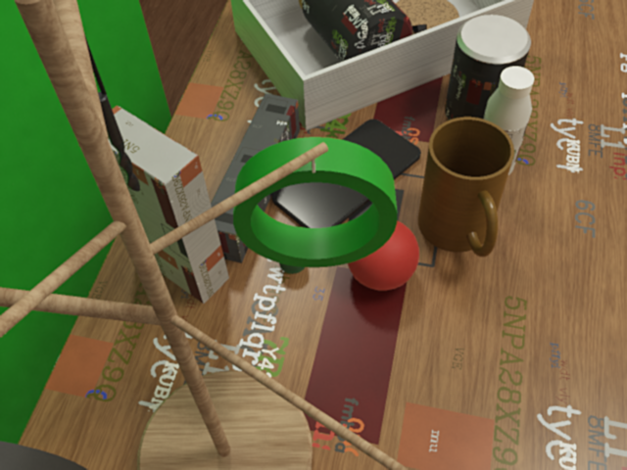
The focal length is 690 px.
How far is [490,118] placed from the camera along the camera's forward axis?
2.229ft

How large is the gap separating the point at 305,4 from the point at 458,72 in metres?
0.22

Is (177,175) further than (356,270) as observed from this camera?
No

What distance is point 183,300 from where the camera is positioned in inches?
26.07

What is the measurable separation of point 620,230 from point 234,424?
0.42 meters

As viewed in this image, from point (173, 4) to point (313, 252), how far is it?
1.91 metres

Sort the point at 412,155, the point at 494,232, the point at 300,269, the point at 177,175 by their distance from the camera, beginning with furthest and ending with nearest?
the point at 412,155
the point at 300,269
the point at 494,232
the point at 177,175

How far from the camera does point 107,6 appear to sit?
4.045ft

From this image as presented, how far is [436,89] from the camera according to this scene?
81.6 centimetres

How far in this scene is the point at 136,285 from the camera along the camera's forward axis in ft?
2.21

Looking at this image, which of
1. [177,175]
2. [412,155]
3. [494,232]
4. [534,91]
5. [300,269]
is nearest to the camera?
[177,175]

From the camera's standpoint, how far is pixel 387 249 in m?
0.61

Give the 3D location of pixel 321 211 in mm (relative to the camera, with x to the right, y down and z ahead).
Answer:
(9, -25, 708)

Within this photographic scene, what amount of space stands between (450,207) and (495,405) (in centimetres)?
17.8

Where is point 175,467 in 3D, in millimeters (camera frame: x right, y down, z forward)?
(-111, 187, 557)

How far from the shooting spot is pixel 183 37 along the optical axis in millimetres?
2059

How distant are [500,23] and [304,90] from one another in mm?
213

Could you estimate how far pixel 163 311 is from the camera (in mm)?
363

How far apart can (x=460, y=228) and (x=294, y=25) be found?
0.39 metres

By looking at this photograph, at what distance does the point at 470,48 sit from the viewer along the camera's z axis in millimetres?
692

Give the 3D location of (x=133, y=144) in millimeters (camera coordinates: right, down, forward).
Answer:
(-139, -70, 536)

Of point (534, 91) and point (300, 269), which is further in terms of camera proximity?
point (534, 91)
